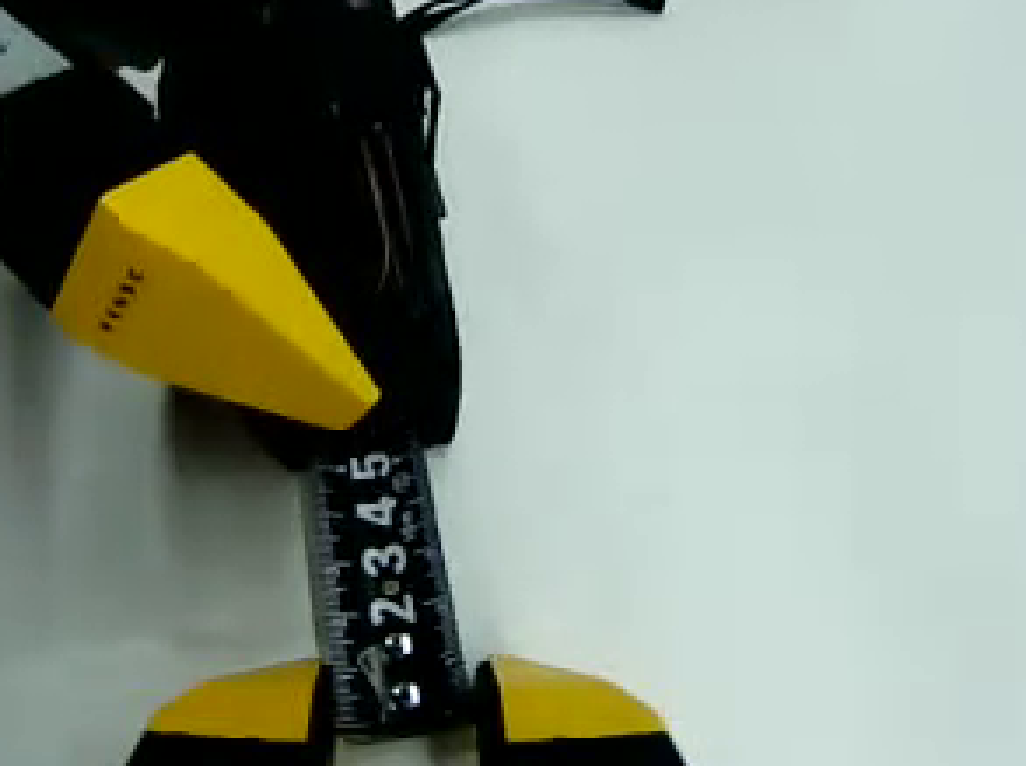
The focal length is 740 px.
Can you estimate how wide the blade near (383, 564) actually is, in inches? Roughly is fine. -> Just about 1 in.
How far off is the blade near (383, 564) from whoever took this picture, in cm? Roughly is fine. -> Its depth is about 13 cm.
